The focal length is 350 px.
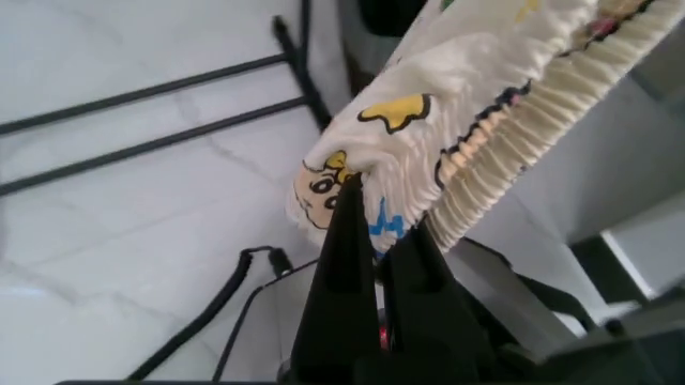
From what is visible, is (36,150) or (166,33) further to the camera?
(166,33)

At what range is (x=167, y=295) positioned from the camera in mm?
638

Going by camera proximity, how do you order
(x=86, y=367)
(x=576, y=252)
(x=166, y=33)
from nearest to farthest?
(x=86, y=367)
(x=576, y=252)
(x=166, y=33)

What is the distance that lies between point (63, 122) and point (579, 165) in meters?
1.22

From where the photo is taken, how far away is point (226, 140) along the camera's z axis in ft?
2.58

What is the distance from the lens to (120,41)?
861 mm

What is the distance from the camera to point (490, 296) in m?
0.46

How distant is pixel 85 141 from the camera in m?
0.74

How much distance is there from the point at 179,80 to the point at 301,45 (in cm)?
31.7

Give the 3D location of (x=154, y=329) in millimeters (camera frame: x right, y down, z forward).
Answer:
(-331, 241, 612)

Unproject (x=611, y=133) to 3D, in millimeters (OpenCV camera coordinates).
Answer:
(732, -168, 926)

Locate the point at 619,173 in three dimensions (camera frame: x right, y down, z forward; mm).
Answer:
(711, -54, 875)

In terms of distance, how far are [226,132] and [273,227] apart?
0.26 metres

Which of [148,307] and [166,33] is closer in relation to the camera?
[148,307]

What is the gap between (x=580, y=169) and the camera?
0.87 meters

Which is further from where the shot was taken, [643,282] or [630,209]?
[630,209]

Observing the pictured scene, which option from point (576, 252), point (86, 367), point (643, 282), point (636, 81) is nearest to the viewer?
point (86, 367)

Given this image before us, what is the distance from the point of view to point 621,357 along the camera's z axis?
0.21 m

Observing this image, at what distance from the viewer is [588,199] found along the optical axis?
0.83 m

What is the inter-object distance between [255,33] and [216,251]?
1.961 ft

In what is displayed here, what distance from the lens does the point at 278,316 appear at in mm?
411

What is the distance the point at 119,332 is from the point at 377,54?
2.226 feet

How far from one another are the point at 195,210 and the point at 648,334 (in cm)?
70.0
